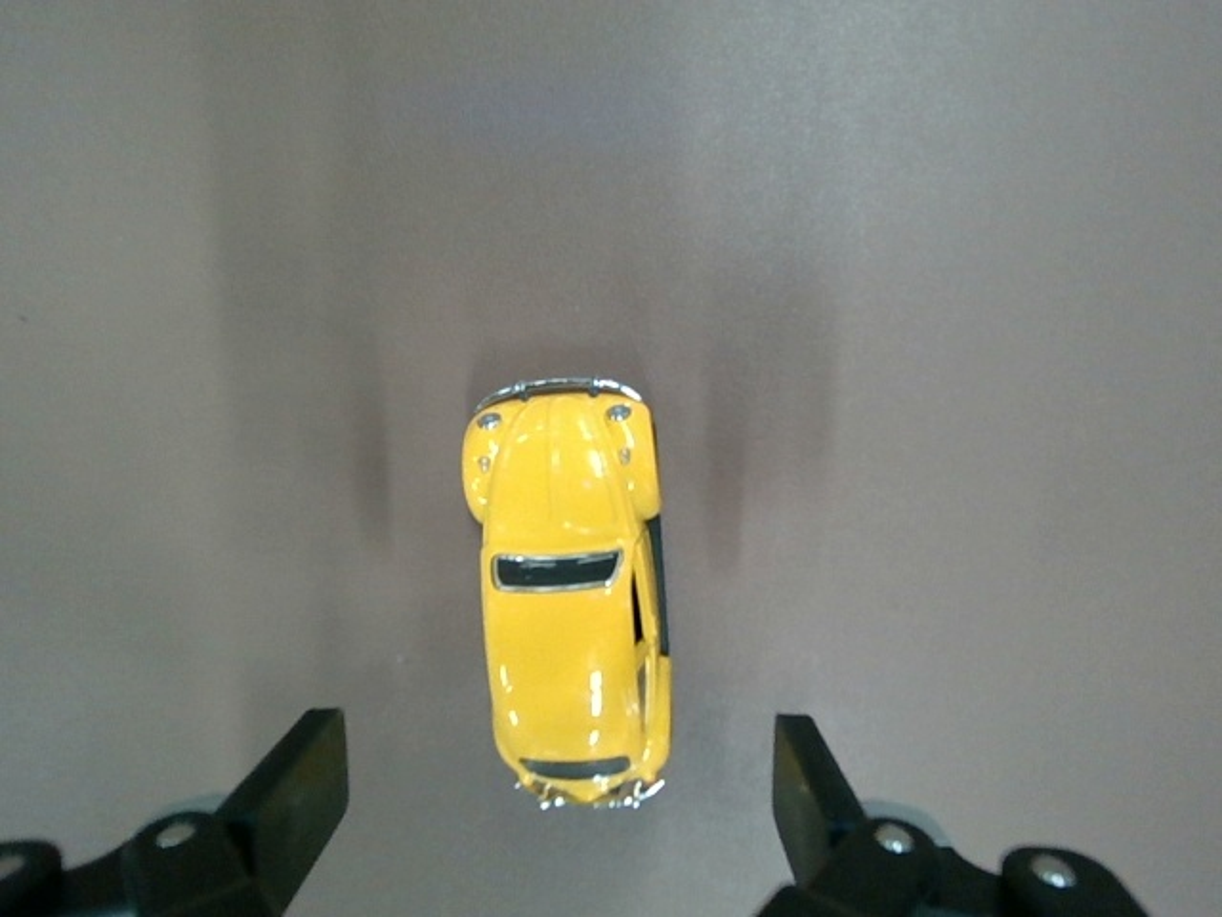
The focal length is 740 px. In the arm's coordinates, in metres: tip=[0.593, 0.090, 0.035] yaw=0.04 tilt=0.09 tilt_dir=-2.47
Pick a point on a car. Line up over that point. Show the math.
Car: pixel (569, 616)
Spot straight below the gripper: (567, 727)
Error right in the image ≈ 0.001 m
Error up in the image ≈ 0.027 m
Image right, in the arm's axes = (cos(yaw), sin(yaw)) = (cos(0.04), sin(0.04)) = (0.999, 0.040)
Image up, in the arm's axes = (-sin(yaw), cos(yaw)) = (-0.040, 0.999)
Move = error right × image right + error up × image up = 0.001 × (0.999, 0.040) + 0.027 × (-0.040, 0.999) = (0.000, 0.027) m
Goal = tip + move = (0.593, 0.090) + (0.000, 0.027) = (0.593, 0.117) m
Distance to move = √(0.000² + 0.027²) = 0.027 m
Lined up before the move (within 0.02 m)? 0.027 ≥ 0.02, so no
